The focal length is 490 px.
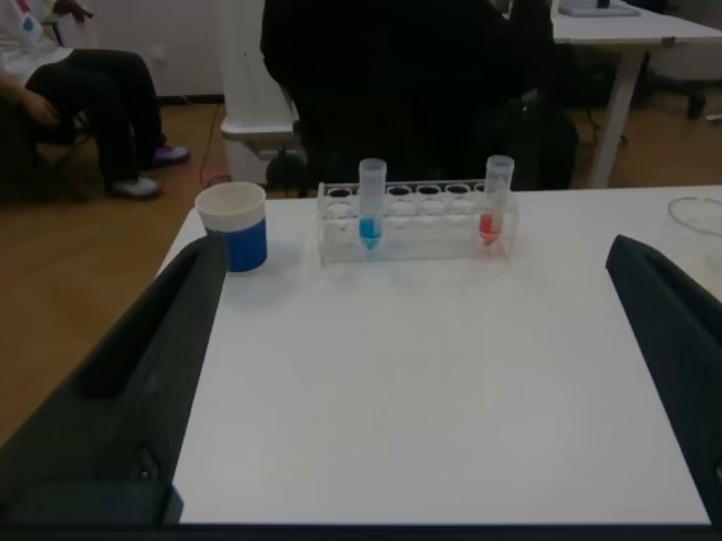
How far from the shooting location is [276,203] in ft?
2.39

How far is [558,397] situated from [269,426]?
0.26 m

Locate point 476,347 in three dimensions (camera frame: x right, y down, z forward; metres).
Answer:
(0.115, 0.077, 0.483)

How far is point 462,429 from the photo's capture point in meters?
0.41

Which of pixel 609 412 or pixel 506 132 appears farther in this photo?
pixel 506 132

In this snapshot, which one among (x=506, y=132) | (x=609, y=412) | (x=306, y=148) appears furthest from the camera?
(x=306, y=148)

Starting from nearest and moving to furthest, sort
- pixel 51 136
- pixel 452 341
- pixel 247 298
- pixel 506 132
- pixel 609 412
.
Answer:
pixel 609 412 → pixel 452 341 → pixel 247 298 → pixel 506 132 → pixel 51 136

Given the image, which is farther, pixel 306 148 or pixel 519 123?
pixel 306 148

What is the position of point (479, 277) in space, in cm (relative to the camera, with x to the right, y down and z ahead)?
(14.1, 0.8, 57.4)

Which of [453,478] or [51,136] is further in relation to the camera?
[51,136]

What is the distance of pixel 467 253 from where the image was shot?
1.980 feet

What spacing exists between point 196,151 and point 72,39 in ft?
3.32

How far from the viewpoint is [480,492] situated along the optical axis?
363mm

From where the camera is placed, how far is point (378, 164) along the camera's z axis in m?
0.55

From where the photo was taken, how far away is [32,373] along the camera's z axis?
1423 millimetres

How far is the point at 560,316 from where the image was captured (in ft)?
1.69

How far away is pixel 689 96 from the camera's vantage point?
2.85 meters

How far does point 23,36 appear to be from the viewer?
198.8cm

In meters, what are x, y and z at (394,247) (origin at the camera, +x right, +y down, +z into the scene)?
(0.043, -0.029, 0.608)

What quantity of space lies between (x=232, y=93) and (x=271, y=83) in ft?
0.58

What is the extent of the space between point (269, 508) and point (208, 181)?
7.279 feet

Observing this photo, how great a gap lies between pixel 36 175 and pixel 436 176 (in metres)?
2.26

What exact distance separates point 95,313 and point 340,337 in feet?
4.64
